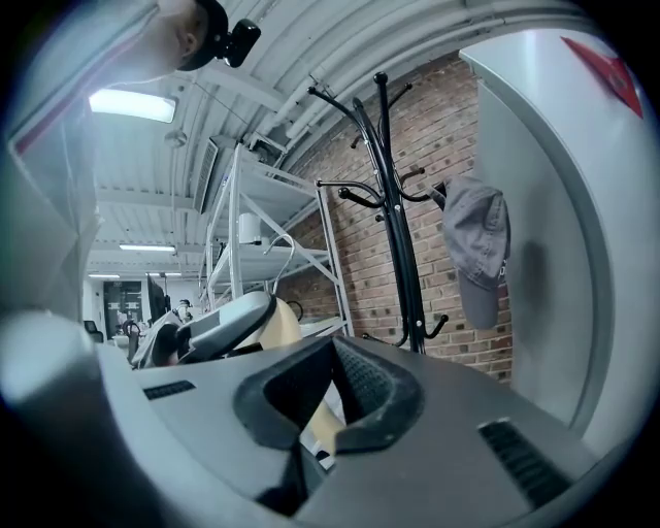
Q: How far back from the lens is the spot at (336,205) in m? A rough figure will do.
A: Seen from the camera, the spot at (336,205) lies at a depth of 1.08 meters.
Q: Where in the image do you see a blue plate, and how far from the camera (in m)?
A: There isn't a blue plate in this view.
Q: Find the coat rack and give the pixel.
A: (398,206)
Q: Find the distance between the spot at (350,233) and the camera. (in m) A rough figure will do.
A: The distance from the camera to the spot at (350,233) is 1.00 meters.
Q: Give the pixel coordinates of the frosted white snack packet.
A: I'd need a view that shows the frosted white snack packet, and this one doesn't.
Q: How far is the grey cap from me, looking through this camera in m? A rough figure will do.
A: The depth at the grey cap is 0.18 meters.
